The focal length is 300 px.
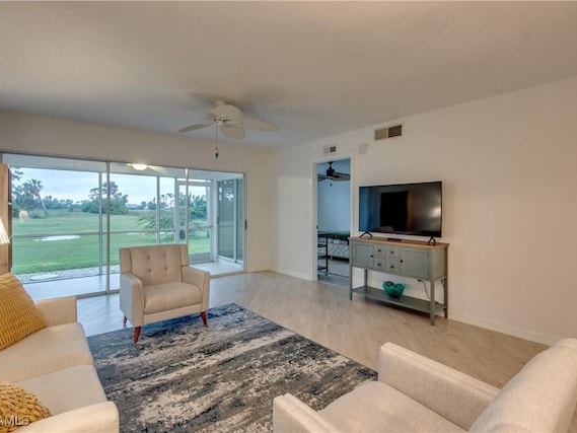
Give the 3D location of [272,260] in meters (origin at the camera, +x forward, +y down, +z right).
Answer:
(6.32, 0.93, -0.35)

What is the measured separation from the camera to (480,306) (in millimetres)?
3369

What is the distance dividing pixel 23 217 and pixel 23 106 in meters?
1.56

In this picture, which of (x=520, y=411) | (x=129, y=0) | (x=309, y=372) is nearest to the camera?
(x=520, y=411)

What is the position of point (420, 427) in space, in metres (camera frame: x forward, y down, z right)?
(1.21, 0.86, 0.53)

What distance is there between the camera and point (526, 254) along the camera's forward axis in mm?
3059

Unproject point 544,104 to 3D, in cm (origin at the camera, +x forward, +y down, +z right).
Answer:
(293, -109, 250)

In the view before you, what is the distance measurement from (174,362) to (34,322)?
1.07 m

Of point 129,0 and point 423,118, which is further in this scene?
point 423,118

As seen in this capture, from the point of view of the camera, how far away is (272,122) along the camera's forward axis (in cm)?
415

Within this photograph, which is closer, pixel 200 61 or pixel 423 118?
pixel 200 61

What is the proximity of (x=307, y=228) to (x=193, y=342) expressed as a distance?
9.99 feet

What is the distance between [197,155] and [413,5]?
14.0ft

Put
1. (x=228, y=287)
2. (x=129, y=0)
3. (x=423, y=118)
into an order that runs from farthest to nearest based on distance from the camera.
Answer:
(x=228, y=287), (x=423, y=118), (x=129, y=0)

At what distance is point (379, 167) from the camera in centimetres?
432

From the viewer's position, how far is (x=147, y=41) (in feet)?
7.08

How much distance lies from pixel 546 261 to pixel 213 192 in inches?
211

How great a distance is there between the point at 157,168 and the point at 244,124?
2.58 metres

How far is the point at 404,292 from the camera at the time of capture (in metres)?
4.06

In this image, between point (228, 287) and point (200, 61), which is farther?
point (228, 287)

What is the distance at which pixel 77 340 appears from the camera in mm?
1886

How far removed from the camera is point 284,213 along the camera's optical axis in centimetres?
604

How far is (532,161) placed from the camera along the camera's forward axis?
3014mm
